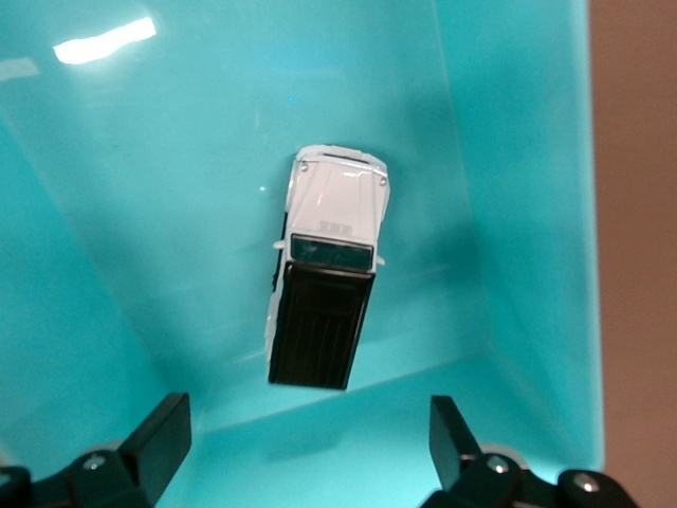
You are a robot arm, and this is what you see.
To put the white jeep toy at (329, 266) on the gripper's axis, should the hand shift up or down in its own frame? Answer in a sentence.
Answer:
In gripper coordinates, the vertical direction toward the white jeep toy at (329, 266) is up.
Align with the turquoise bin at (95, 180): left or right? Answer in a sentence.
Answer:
To line up with the turquoise bin at (95, 180), the gripper must shift left.
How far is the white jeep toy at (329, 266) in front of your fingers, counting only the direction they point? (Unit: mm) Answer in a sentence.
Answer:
Measured along the approach axis, the fingertips are short of the white jeep toy at (329, 266) by 36 mm.
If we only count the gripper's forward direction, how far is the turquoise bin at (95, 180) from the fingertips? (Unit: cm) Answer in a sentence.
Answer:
The remaining forward travel before the fingers are even with the turquoise bin at (95, 180) is 6.5 cm.
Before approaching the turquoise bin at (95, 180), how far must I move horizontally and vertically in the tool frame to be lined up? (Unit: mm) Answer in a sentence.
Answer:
The sideways and vertical offset from the gripper's axis to the turquoise bin at (95, 180) is 119 mm to the left and 93 mm up.
